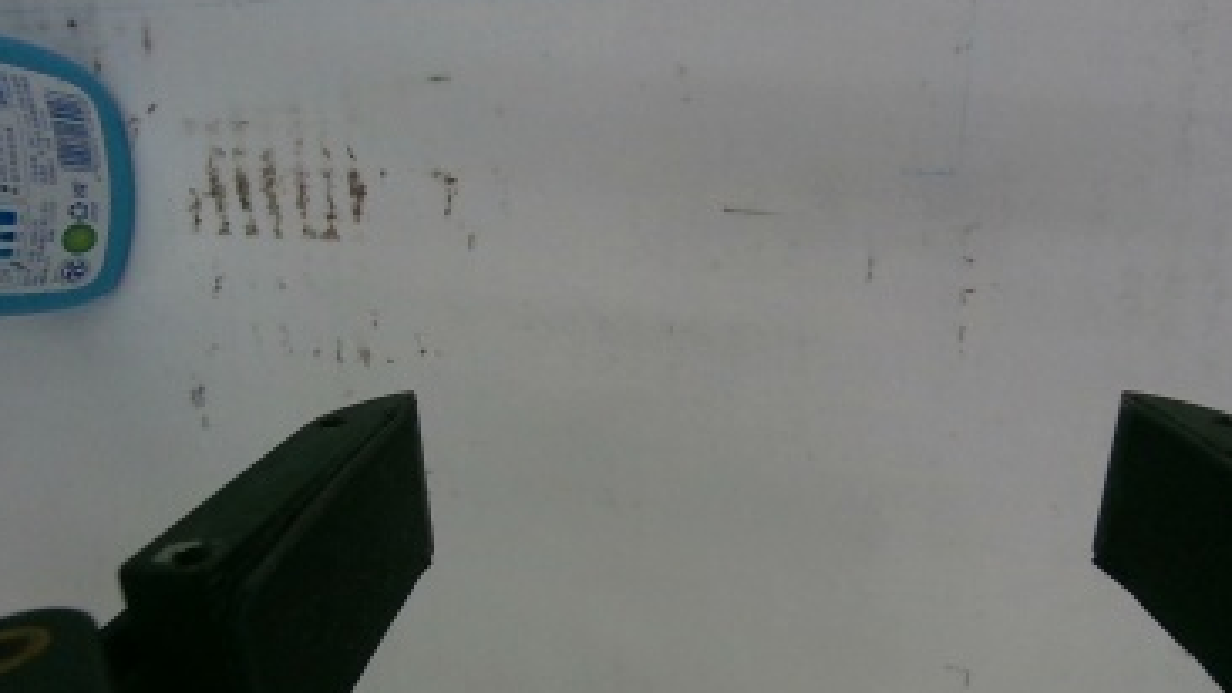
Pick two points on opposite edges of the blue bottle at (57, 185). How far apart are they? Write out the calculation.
Physical size ≈ 8.3 cm
Endpoints: (57, 55), (57, 307)
Apparent size = 307 − 55 = 252 px
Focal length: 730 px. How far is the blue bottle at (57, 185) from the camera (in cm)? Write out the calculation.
Depth = focal length × physical size ÷ apparent size = 730 × 8.3 ÷ 252 = 24.0 cm
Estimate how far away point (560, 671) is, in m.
0.254
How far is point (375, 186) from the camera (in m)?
0.240
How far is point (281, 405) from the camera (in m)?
0.262
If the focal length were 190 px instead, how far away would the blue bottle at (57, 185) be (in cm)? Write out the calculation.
Depth = focal length × physical size ÷ apparent size = 190 × 8.3 ÷ 252 = 6.3 cm
